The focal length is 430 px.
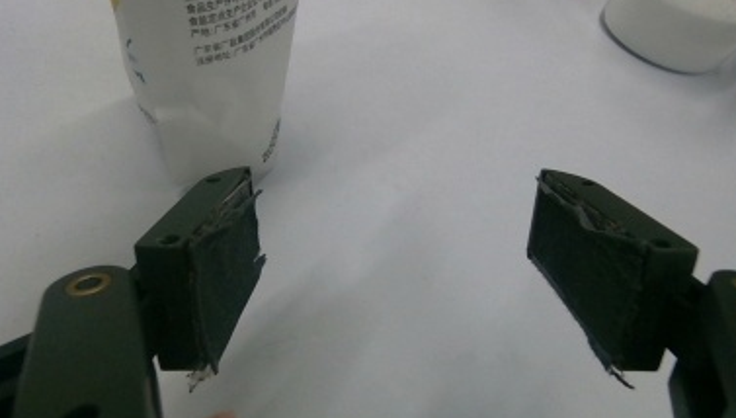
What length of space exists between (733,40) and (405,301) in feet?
0.83

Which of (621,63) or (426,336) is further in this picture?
(621,63)

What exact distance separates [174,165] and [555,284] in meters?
0.12

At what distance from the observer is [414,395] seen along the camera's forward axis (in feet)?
0.40

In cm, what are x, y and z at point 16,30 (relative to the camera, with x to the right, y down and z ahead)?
(-14.9, -7.6, 17.7)

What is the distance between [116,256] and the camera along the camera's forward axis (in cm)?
12.9

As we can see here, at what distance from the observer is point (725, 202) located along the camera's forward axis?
0.642 ft

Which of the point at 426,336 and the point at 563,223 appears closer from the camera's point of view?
the point at 563,223

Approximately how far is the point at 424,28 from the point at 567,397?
0.19 meters

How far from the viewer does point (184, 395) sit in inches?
4.37

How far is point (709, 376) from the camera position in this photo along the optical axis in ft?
0.21

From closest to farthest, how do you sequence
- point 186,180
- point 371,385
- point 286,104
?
point 371,385 → point 186,180 → point 286,104

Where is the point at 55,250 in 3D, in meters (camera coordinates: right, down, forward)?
(-0.094, 0.013, 0.127)

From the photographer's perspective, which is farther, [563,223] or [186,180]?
[186,180]

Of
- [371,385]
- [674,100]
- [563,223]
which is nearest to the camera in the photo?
[563,223]

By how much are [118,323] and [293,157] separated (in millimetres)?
110

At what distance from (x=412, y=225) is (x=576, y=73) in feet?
0.51

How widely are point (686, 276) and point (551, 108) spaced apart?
0.16 m

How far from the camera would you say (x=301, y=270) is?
137mm

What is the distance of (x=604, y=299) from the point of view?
0.263ft

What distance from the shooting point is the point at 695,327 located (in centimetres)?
6.8

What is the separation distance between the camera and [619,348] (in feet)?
0.25

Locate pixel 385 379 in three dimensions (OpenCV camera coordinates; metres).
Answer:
(0.005, 0.049, 0.122)
